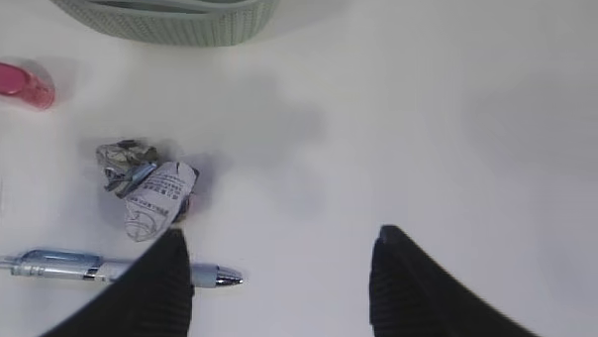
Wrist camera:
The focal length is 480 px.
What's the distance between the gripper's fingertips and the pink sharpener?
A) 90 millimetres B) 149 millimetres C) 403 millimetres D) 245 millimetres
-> D
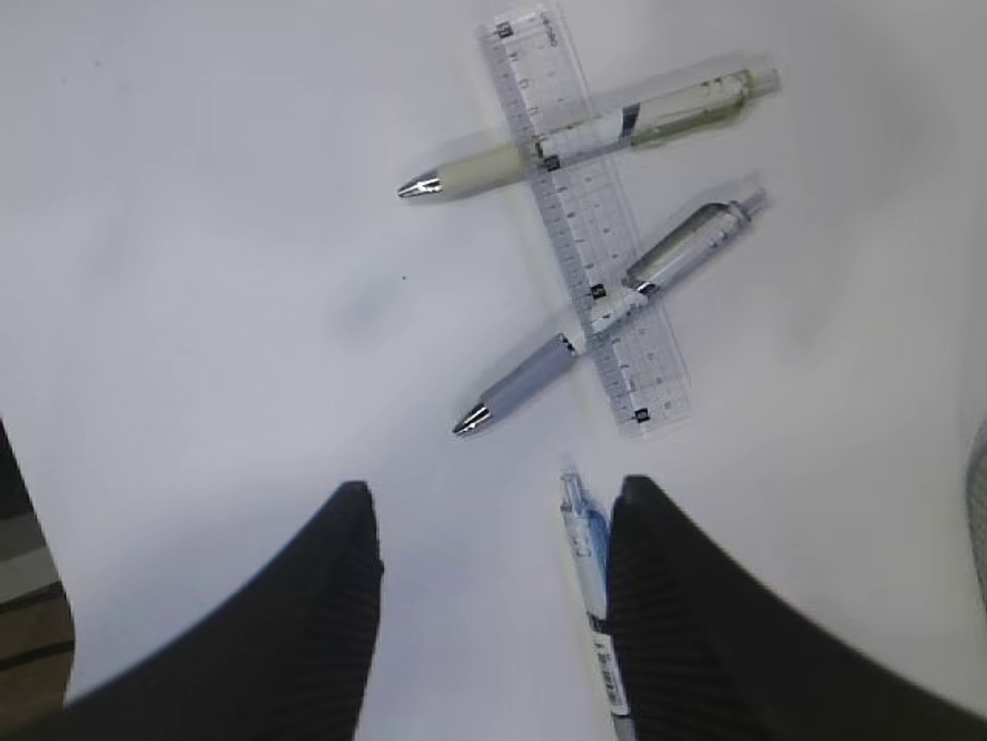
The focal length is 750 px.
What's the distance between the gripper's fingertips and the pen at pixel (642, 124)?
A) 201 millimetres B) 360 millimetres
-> A
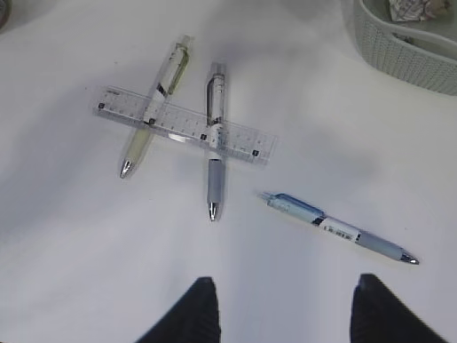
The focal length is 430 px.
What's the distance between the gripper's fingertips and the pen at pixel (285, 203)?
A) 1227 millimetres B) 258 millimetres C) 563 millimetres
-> B
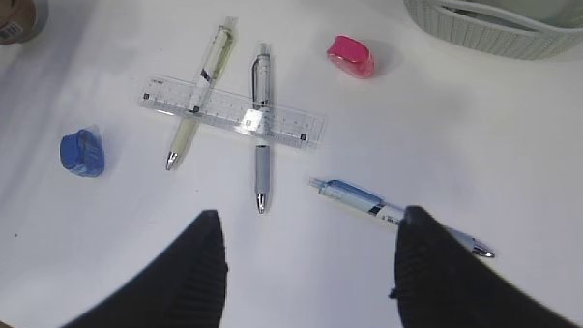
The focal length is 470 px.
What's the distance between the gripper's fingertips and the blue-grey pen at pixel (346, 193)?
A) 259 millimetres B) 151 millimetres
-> A
